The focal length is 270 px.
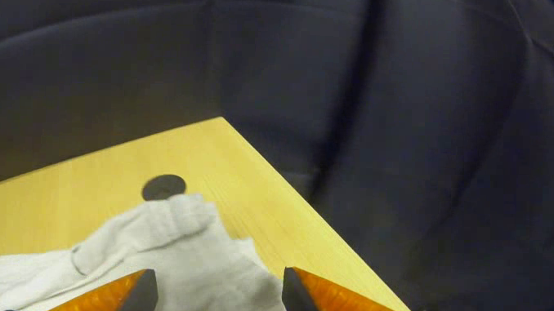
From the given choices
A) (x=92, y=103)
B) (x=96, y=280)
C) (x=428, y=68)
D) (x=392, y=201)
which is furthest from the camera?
(x=392, y=201)

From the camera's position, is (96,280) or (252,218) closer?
(96,280)

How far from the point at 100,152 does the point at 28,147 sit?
0.112m

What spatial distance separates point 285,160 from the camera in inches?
20.41

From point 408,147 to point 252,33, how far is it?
355mm

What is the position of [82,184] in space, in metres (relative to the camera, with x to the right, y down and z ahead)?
(-0.239, 0.041, 0.259)

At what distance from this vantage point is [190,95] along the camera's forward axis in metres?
0.341

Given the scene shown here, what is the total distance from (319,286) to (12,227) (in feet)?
1.065

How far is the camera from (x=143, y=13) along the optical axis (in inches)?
8.50

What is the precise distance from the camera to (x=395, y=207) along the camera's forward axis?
20.30 inches

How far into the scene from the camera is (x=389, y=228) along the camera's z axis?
1.766ft

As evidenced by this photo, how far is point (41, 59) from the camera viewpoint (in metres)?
0.169

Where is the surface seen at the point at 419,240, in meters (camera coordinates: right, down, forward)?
(0.331, 0.205, 0.498)

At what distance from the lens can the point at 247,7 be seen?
28.4 centimetres

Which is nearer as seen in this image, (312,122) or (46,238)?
(46,238)

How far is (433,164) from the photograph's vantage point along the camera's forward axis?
0.437 meters

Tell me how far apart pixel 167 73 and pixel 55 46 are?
0.485 ft

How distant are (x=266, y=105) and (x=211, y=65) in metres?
0.128

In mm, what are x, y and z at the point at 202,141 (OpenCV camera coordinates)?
(-107, -23, 366)

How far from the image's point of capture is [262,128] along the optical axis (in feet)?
1.486

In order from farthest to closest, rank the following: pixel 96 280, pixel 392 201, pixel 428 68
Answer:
pixel 392 201 → pixel 428 68 → pixel 96 280

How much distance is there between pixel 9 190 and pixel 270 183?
36.4 centimetres

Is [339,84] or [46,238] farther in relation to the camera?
[339,84]
